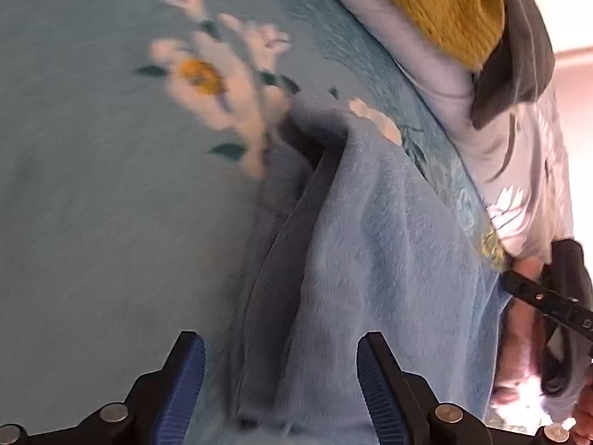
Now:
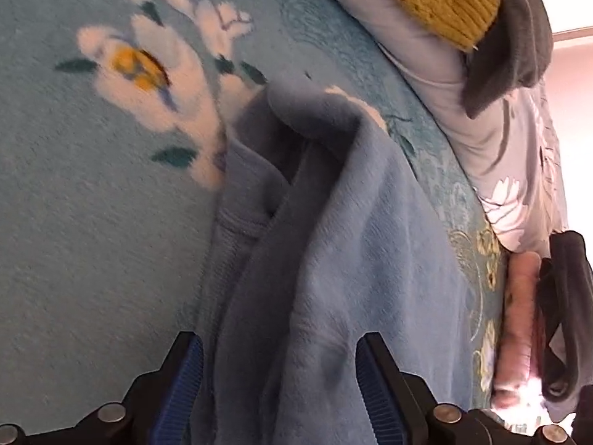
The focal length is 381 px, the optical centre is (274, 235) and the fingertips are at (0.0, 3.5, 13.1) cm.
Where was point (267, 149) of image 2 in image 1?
[304, 148]
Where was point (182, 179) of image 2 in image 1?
[234, 170]
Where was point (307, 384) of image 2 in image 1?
[320, 342]
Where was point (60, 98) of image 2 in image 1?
[137, 96]
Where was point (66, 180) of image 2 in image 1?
[142, 162]
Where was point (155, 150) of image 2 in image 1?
[213, 144]
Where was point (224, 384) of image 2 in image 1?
[252, 336]
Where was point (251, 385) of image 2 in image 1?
[273, 339]
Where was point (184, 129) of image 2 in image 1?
[236, 129]
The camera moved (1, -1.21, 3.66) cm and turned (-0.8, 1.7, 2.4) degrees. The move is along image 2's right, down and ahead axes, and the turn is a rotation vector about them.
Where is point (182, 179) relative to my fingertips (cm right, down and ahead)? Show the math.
Same point in image 1: (234, 170)
Lens distortion: small
Without the rotation = (234, 170) rotated by (0.8, -1.7, -2.4) degrees = (220, 166)
Shift in x = 220 - 182 = 38 px
Pixels from centre = 220 - 274 = -54 px
Depth = (focal length * move right - pixels from centre * move ahead) / shift = (381 * 1 - (-54) * 3.66) / 38 = (381 - (-197.64)) / 38 = 578.64 / 38 = 15.2 cm
Right of the camera = (x - centre x) * depth / focal length = (182 - 274) * 15.2 / 381 = -3.7 cm
Down from the camera = (y - centre y) * depth / focal length = (179 - 235) * 15.2 / 381 = -2.2 cm
From the fingertips = (right, down, depth) - fingertips = (-3.7, -2.2, 15.2) - (0.0, 3.5, 13.1) = (-3.7, -5.7, 2.1) cm
Between the fingers? no
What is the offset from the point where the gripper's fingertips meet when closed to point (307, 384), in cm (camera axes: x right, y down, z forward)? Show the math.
Same point in image 1: (320, 342)
Lens distortion: too large to triangulate
Depth by eye ≈ 12.8 cm
Right of the camera ≈ 1.2 cm
Down from the camera ≈ 5.3 cm
From the fingertips = (right, down, depth) - fingertips = (1.2, 5.3, 12.8) - (0.0, 3.5, 13.1) = (1.2, 1.8, -0.3) cm
Between the fingers? maybe
